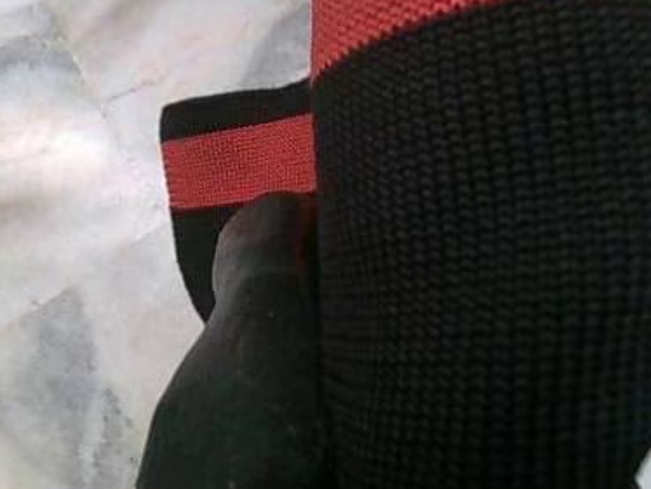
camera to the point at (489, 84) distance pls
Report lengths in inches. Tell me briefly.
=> Seen from the camera, the point at (489, 84) lies at a depth of 2.2 in.
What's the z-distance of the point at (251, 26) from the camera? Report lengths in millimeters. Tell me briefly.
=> From the lens, the point at (251, 26) is about 917 mm away.
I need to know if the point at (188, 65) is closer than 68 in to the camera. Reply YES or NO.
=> YES
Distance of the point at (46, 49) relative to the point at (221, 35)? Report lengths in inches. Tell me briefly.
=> As the crow flies, the point at (221, 35) to the point at (46, 49) is 9.2 in.
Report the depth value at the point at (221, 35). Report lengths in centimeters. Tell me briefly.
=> The distance between the lens and the point at (221, 35) is 91.5 cm.
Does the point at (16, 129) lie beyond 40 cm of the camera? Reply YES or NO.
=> YES
